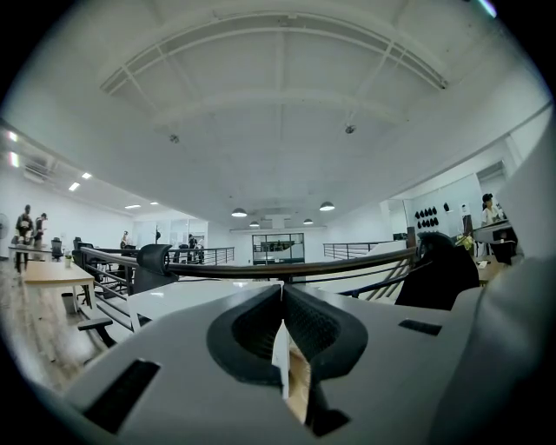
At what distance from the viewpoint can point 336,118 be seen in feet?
6.875

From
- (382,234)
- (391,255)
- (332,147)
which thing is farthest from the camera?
(382,234)

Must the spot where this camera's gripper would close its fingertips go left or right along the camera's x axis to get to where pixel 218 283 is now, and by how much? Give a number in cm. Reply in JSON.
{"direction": "left", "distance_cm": 23.5}

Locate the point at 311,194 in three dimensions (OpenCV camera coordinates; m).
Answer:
(1.285, -1.099, 5.082)

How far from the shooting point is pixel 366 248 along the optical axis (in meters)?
3.947

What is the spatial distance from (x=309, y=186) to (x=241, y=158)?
255.9 cm

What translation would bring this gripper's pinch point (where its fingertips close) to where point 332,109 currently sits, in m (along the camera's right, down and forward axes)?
(0.987, -2.153, 1.808)

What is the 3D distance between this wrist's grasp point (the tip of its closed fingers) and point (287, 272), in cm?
70.1

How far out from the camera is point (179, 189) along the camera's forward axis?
2848mm

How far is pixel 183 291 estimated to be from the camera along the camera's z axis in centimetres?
34.5

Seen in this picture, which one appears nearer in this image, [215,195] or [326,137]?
[326,137]

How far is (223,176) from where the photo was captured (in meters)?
3.707

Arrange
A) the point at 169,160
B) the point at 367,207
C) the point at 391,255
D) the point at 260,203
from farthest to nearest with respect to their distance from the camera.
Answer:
the point at 260,203, the point at 367,207, the point at 169,160, the point at 391,255

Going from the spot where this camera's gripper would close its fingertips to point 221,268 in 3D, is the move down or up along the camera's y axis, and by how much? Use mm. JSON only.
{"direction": "down", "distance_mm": 243}

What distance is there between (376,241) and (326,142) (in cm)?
341.6

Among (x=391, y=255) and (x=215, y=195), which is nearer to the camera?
(x=391, y=255)

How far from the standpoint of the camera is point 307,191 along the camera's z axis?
490.3 centimetres

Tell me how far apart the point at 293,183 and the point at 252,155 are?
5.967ft

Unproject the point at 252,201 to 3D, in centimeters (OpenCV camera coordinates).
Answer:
(-111.7, -86.0, 537.0)

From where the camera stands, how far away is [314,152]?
307.7 cm

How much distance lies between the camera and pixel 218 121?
2.041 meters

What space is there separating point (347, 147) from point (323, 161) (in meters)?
0.742

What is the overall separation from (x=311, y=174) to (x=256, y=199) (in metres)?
2.432

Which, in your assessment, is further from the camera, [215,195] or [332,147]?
[215,195]

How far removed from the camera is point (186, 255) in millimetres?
3877

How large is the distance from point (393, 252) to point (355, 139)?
2.907 metres

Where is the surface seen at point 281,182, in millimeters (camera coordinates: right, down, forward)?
(93, -1321, 4347)
